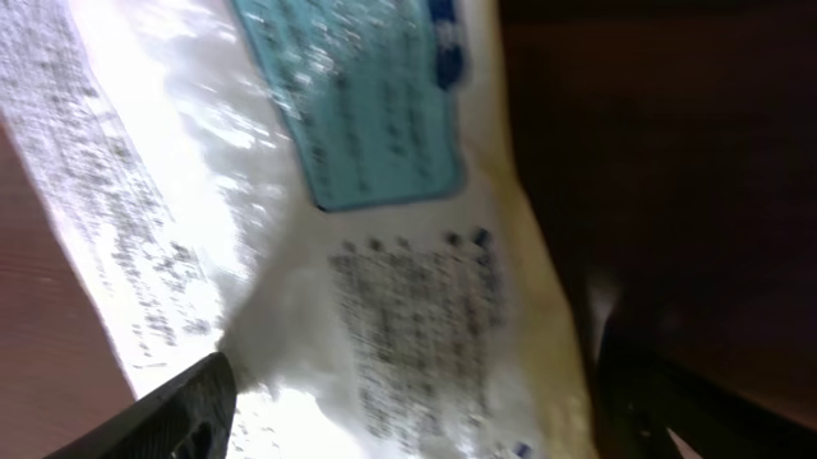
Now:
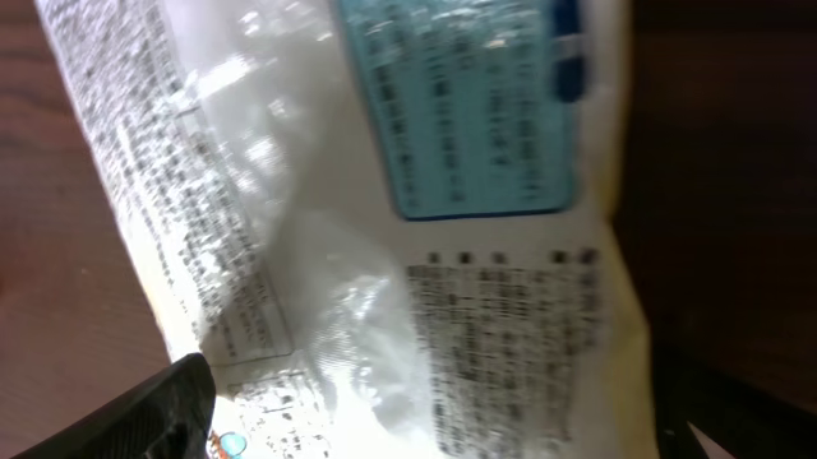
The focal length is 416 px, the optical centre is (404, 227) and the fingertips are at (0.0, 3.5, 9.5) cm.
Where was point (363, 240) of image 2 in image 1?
[289, 234]
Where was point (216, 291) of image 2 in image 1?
[152, 291]
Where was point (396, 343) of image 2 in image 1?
[324, 333]
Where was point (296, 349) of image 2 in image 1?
[237, 344]
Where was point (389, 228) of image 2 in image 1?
[309, 221]
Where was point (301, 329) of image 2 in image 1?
[239, 324]
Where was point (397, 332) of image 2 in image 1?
[324, 321]
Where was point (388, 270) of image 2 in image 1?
[311, 262]
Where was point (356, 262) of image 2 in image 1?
[285, 256]
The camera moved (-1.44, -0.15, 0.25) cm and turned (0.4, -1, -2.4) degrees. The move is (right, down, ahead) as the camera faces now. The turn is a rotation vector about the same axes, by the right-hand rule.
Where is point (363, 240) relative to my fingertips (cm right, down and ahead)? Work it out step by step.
Match in image 1: (289, 234)
Lens distortion: small
Corrected for the turn = (289, 234) rotated by (-0.4, 1, 2.4) degrees = (297, 232)
Shift in x = 297 - 363 = -66 px
Pixels from centre = 297 - 404 = -107 px
Depth = (focal length · move right - pixels from centre · move ahead) / shift = (416 · (-1.44) - (-107) · 0.25) / (-66) = (-599.04 - (-26.75)) / (-66) = -572.29 / (-66) = 8.7 cm
Right of the camera = (x - centre x) · depth / focal length = (363 - 404) · 8.7 / 416 = -0.9 cm
Down from the camera = (y - centre y) · depth / focal length = (240 - 227) · 8.7 / 416 = 0.3 cm
From the fingertips = (right, down, depth) - fingertips = (-0.9, 0.3, 8.7) - (0.0, 3.5, 9.5) = (-0.9, -3.2, -0.8) cm
Is that point where the fingertips would close? no
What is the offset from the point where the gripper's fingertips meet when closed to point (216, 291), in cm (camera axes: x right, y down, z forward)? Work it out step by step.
Match in image 1: (152, 291)
Lens distortion: small
Corrected for the turn = (152, 291) rotated by (-0.4, 1, 2.4) degrees = (159, 283)
Shift in x = 159 - 216 = -57 px
Pixels from centre = 159 - 404 = -245 px
Depth = (focal length · move right - pixels from centre · move ahead) / shift = (416 · (-1.44) - (-245) · 0.25) / (-57) = (-599.04 - (-61.25)) / (-57) = -537.79 / (-57) = 9.4 cm
Right of the camera = (x - centre x) · depth / focal length = (216 - 404) · 9.4 / 416 = -4.2 cm
Down from the camera = (y - centre y) · depth / focal length = (291 - 227) · 9.4 / 416 = 1.4 cm
From the fingertips = (right, down, depth) - fingertips = (-4.2, 1.4, 9.4) - (0.0, 3.5, 9.5) = (-4.2, -2.1, -0.1) cm
Is that point where the fingertips would close? no
